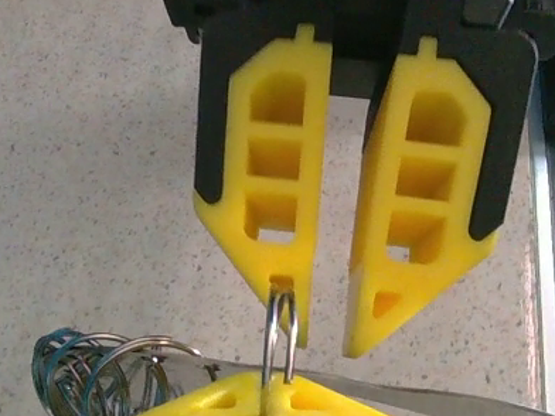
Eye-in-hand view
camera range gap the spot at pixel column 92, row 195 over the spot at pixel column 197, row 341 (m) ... 0.061
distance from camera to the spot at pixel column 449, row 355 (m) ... 0.353
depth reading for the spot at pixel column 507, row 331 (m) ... 0.356
